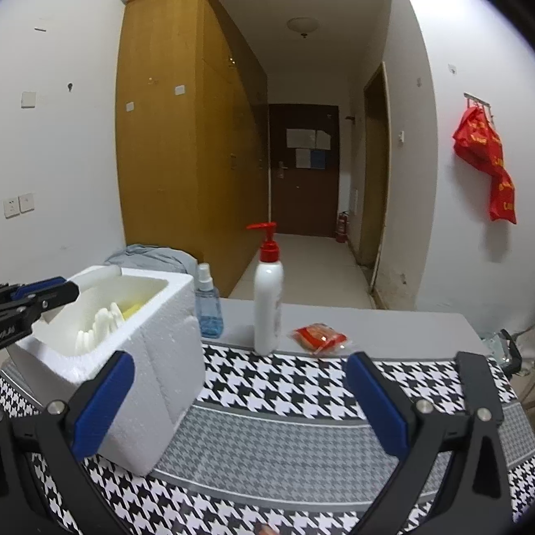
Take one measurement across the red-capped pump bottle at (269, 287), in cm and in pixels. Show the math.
Real size ≈ 3.9 cm
Opposite edges: (254, 289), (282, 287)
Size in the image = √((282 − 254)² + (289 − 287)²) = 28 px
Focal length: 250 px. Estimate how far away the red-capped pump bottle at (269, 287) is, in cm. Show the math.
Distance = focal length × real size / size in the image = 250 × 3.9 / 28 = 34.8 cm
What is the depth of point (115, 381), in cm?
8.8
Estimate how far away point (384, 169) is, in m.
2.12
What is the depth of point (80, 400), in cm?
6.8
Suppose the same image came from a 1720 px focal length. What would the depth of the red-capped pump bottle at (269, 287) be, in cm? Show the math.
Distance = focal length × real size / size in the image = 1720 × 3.9 / 28 = 239.6 cm
